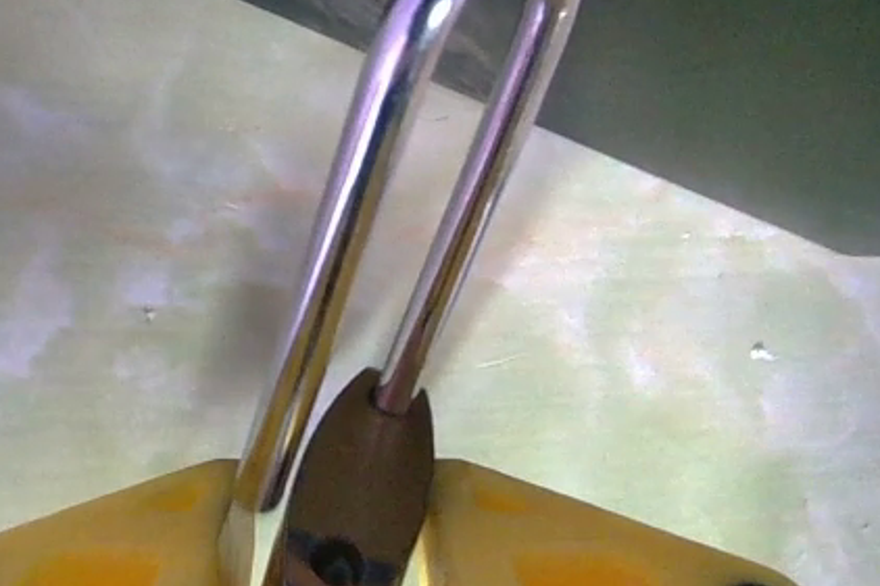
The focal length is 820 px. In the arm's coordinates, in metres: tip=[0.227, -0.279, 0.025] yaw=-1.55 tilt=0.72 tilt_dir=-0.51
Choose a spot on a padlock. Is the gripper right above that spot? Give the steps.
Padlock: at (357, 495)
Where the gripper would land: (334, 449)
Gap right in the image ~ -0.004 m
Gap up in the image ~ -0.001 m
Image right, in the arm's axes = (cos(yaw), sin(yaw)) = (cos(-1.55), sin(-1.55)) = (0.021, -1.000)
Image up, in the arm's axes = (-sin(yaw), cos(yaw)) = (1.000, 0.021)
Move = gap right * image right + gap up * image up = -0.004 * (0.021, -1.000) + (-0.001) * (1.000, 0.021) = (-0.001, 0.004) m
Target = tip + move = (0.227, -0.279) + (-0.001, 0.004) = (0.226, -0.275) m
Distance to move = sqrt((-0.001)**2 + 0.004**2) = 0.004 m
Lined up (within 0.02 m)? 0.004 < 0.02, so yes
